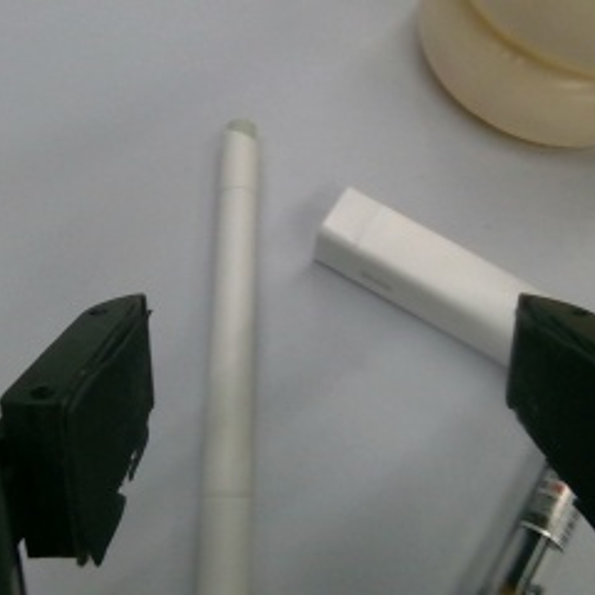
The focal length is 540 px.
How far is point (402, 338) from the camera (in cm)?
16.6
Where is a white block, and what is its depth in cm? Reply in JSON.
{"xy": [422, 273], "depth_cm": 15.2}
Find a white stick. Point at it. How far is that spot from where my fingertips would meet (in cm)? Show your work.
Where the fingertips would meet: pixel (319, 333), depth ≈ 11.4 cm
White stick: pixel (234, 335), depth ≈ 16.1 cm
Ahead = object depth − fingertip depth = 16.1 − 11.4 = 4.7 cm
Right of the fingertips ≈ -2.1 cm
Down from the fingertips ≈ 0.4 cm
Distance = √(ahead² + right² + down²) = √(4.7² + (-2.1)² + 0.4²) = 5.2 cm
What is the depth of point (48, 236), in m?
0.171
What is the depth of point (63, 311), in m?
0.162
